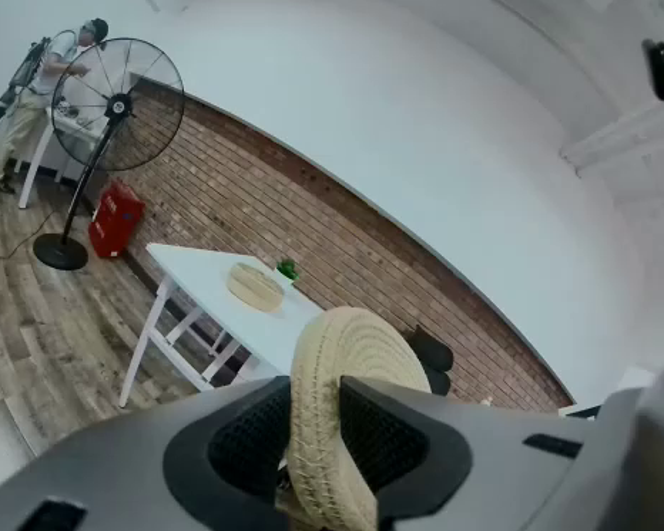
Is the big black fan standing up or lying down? Standing upright
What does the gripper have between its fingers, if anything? It is holding a round, cream-coloured woven item that looks like a mat or hat.
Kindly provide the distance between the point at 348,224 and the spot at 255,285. 79.0cm
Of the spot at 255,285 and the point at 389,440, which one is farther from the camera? The spot at 255,285
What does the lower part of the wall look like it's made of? Brown brick
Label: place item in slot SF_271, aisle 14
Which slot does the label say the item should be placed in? The label says it should go in slot SF_271.
